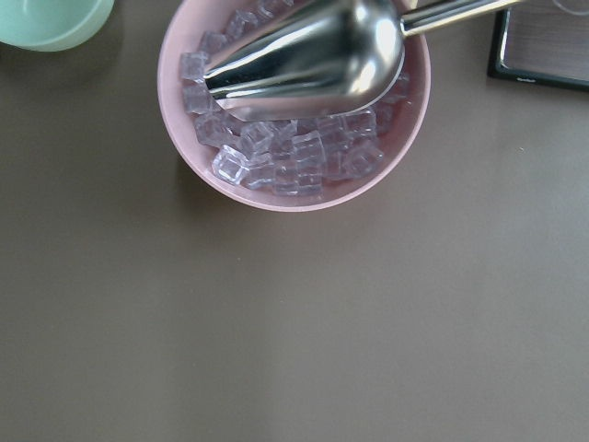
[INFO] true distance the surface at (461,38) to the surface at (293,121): 0.198m.
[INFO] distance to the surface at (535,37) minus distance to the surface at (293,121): 0.056m.
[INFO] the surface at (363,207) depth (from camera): 0.406m.
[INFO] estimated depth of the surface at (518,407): 0.398m.
